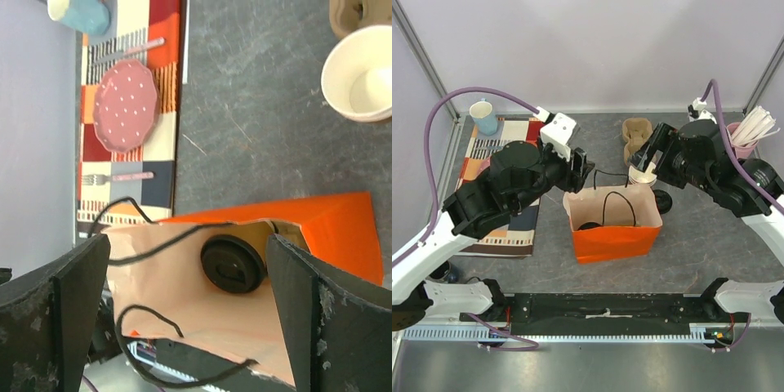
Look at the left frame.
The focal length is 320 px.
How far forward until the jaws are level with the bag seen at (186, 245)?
134 mm

